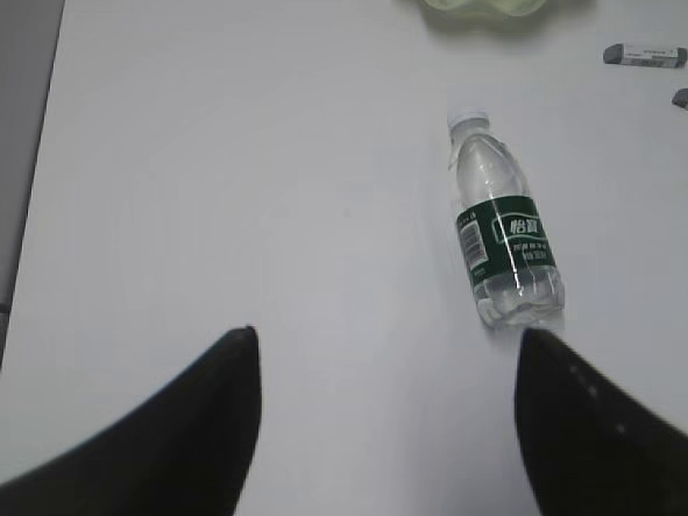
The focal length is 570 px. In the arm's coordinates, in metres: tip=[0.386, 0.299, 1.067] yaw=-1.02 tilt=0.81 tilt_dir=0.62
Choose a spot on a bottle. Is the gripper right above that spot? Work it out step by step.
Bottle: at (516, 280)
Where the gripper would land: (410, 457)
Offset right in the image ≈ 0.074 m
Offset up in the image ≈ 0.105 m
Image right, in the arm's axes = (cos(yaw), sin(yaw)) = (cos(-1.02), sin(-1.02)) = (0.523, -0.852)
Image up, in the arm's axes = (-sin(yaw), cos(yaw)) = (0.852, 0.523)
Move = offset right × image right + offset up × image up = 0.074 × (0.523, -0.852) + 0.105 × (0.852, 0.523) = (0.128, -0.008) m
Goal = tip + move = (0.386, 0.299) + (0.128, -0.008) = (0.514, 0.291) m
Length of the move = √(0.128² + (-0.008)²) = 0.128 m
Lined up (within 0.02 m)? 0.128 ≥ 0.02, so no
